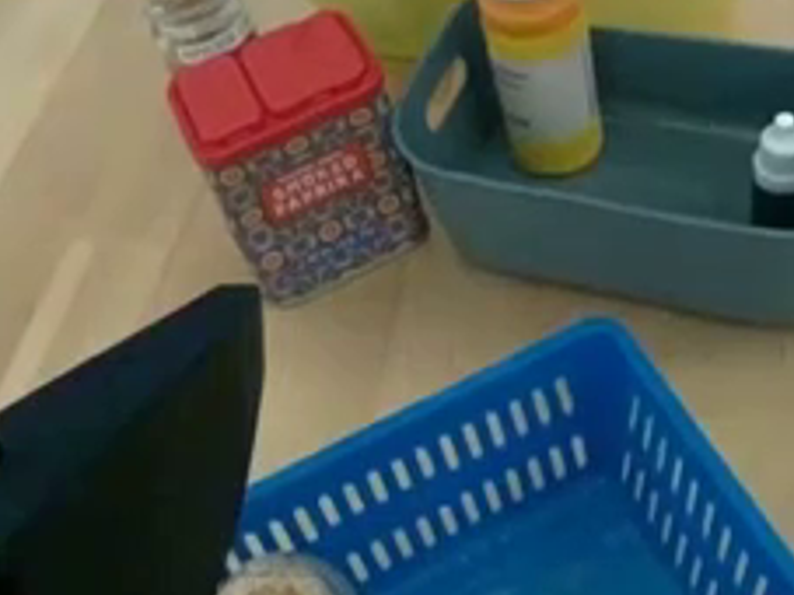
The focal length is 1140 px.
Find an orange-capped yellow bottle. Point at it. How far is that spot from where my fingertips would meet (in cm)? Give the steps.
Where the fingertips would meet: pixel (545, 338), depth ≈ 11.0 cm
Orange-capped yellow bottle: pixel (529, 43), depth ≈ 37.6 cm
Forward = object depth − fingertip depth = 37.6 − 11.0 = 26.6 cm
Right of the fingertips ≈ 1.9 cm
Down from the fingertips ≈ -5.1 cm
Total distance = √(forward² + right² + down²) = √(26.6² + 1.9² + (-5.1)²) = 27.2 cm
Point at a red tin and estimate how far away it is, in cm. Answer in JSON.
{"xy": [302, 155], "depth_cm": 36.2}
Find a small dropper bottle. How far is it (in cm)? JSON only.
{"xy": [781, 166], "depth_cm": 35.7}
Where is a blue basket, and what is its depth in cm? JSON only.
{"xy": [606, 547], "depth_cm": 31.5}
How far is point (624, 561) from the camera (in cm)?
31.1
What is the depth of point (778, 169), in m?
0.358
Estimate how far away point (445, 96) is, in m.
0.400
